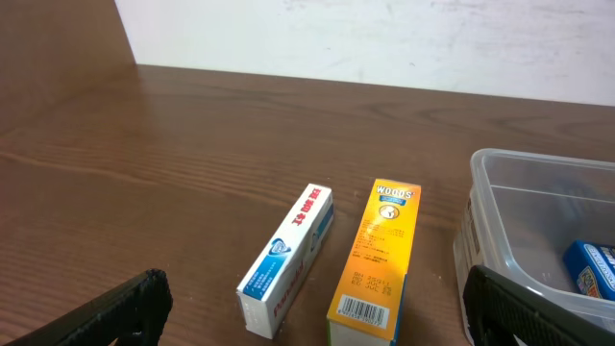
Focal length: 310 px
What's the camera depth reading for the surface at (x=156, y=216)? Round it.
13 inches
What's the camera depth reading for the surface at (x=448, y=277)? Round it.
11 inches
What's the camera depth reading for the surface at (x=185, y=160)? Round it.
16 inches
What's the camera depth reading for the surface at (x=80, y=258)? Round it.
11 inches
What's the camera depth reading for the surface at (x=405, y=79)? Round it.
22 inches
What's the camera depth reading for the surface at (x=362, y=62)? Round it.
22 inches
